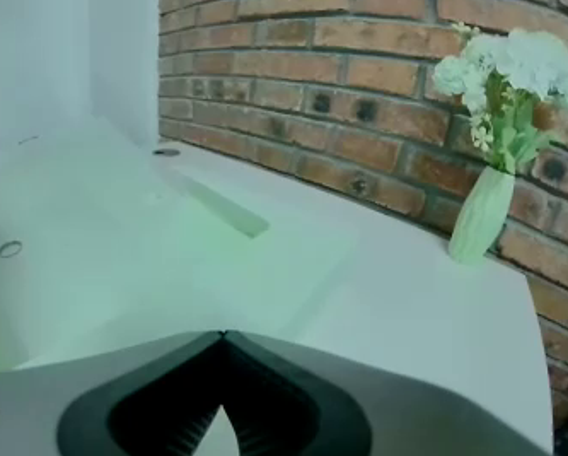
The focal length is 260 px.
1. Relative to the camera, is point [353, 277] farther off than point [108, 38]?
no
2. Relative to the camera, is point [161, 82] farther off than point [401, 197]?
yes
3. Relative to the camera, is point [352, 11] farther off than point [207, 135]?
no
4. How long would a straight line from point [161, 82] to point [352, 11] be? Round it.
about 53 cm
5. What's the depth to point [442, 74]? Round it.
about 23 cm
